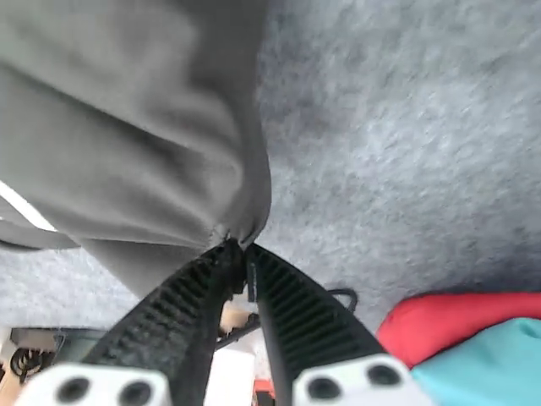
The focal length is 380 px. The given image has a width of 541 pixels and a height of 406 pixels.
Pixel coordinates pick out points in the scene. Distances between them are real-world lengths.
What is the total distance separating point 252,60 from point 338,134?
1.71 inches

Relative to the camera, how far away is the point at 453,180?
0.16 metres

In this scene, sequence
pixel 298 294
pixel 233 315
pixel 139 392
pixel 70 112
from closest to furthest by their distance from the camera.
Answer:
1. pixel 139 392
2. pixel 298 294
3. pixel 70 112
4. pixel 233 315

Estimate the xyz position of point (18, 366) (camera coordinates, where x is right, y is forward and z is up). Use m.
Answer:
(-0.244, 0.377, -0.165)

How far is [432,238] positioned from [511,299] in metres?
0.04

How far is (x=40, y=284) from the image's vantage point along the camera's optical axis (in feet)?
0.87

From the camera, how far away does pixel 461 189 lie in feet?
0.53

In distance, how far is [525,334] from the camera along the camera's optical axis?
0.16 metres

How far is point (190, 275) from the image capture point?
4.43 inches

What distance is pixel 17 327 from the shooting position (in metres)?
0.32

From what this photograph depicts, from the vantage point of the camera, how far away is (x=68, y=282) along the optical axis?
0.26m

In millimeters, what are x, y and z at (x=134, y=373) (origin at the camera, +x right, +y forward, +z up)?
(-26, 77, -35)

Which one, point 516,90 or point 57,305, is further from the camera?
point 57,305

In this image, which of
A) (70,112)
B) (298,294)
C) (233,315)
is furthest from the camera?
(233,315)

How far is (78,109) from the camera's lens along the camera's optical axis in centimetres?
15.1

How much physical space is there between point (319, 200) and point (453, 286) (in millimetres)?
96

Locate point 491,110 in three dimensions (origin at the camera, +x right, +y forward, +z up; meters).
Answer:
(0.078, 0.134, 0.031)

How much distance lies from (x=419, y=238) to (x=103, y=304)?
0.707 ft

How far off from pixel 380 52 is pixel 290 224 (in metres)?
0.09

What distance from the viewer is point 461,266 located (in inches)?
7.68

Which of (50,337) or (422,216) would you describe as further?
(50,337)

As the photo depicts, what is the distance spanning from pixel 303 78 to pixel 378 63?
25 mm
